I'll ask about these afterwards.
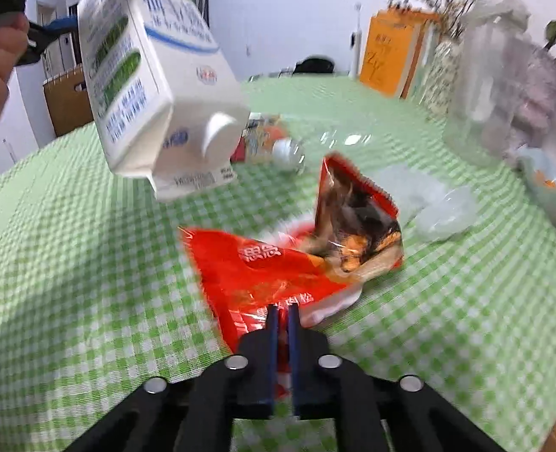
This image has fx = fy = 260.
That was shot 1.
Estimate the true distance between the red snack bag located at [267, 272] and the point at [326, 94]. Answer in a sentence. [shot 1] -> As the crow flies, the red snack bag located at [267, 272] to the point at [326, 94] is 47.6 centimetres.
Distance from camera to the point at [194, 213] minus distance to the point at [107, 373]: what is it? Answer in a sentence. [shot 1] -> The range offset of the point at [194, 213] beyond the point at [107, 373] is 10.2 centimetres.
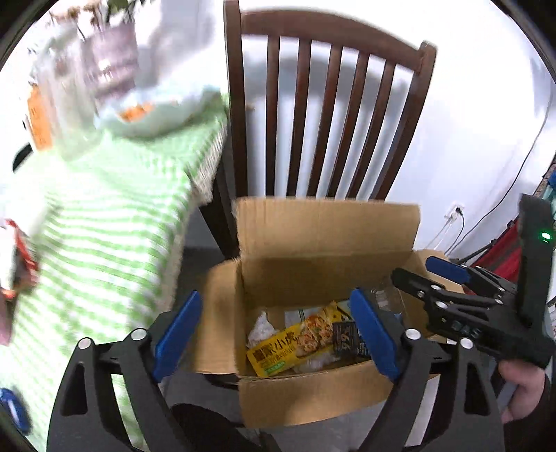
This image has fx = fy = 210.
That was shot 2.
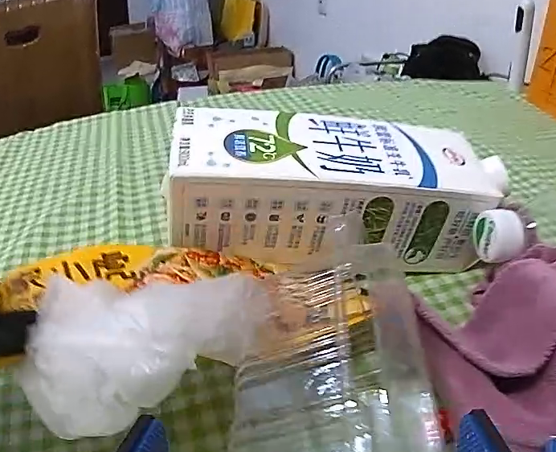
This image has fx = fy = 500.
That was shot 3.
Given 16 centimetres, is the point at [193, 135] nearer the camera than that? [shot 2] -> No
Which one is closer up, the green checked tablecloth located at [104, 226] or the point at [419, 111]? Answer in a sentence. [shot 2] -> Checking the green checked tablecloth located at [104, 226] against the point at [419, 111], the one with less depth is the green checked tablecloth located at [104, 226].
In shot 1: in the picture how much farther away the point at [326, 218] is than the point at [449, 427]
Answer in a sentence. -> The depth offset of the point at [326, 218] relative to the point at [449, 427] is 10.6 centimetres.
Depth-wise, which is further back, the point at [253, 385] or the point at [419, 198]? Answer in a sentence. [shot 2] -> Seen from the camera, of the point at [253, 385] and the point at [419, 198] the further one is the point at [419, 198].
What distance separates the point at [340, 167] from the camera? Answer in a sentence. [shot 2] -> The estimated depth of the point at [340, 167] from the camera is 42.1 centimetres.
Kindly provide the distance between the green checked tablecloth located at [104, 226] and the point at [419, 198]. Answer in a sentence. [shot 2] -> The point at [419, 198] lies at a distance from the green checked tablecloth located at [104, 226] of about 86.2 centimetres.
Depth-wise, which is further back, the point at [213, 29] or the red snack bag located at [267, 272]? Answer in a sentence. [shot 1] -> Checking the point at [213, 29] against the red snack bag located at [267, 272], the farther from the camera turns out to be the point at [213, 29].
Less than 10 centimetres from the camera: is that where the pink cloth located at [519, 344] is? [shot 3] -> No
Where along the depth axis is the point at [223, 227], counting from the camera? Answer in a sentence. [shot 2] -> The range from the camera to the point at [223, 227] is 63.8 centimetres.
